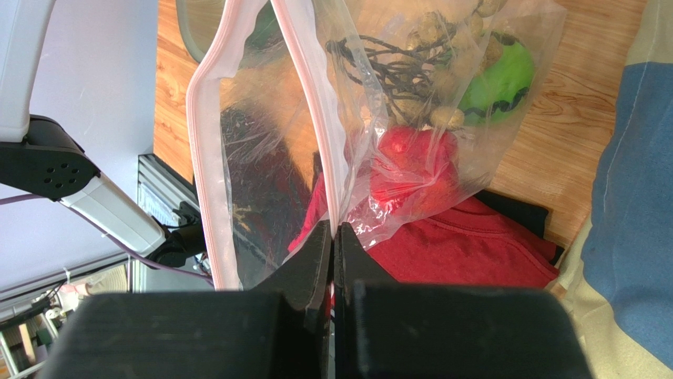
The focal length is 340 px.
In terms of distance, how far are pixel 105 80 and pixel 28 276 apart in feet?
1.647

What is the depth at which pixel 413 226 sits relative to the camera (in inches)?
14.78

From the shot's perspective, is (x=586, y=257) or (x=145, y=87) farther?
(x=145, y=87)

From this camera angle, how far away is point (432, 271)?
37.2 cm

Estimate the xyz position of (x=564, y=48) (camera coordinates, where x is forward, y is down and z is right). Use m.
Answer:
(0.297, -0.124, 0.206)

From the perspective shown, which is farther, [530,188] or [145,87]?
[145,87]

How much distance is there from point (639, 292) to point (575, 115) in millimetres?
162

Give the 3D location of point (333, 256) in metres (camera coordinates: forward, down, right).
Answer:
(0.108, 0.022, 0.000)

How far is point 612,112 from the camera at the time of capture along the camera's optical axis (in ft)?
0.939

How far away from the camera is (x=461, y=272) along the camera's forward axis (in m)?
0.352

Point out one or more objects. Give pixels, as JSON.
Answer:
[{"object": "red pepper", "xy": [415, 170]}, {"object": "zipper", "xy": [207, 158]}, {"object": "zip-top bag", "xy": [276, 142]}]

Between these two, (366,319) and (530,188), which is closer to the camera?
(366,319)

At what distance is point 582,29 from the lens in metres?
0.287

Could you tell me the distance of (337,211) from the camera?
125 mm

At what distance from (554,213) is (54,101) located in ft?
2.823

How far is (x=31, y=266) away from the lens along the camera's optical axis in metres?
0.785

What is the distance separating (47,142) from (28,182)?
4.8 centimetres

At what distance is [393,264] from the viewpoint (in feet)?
1.326
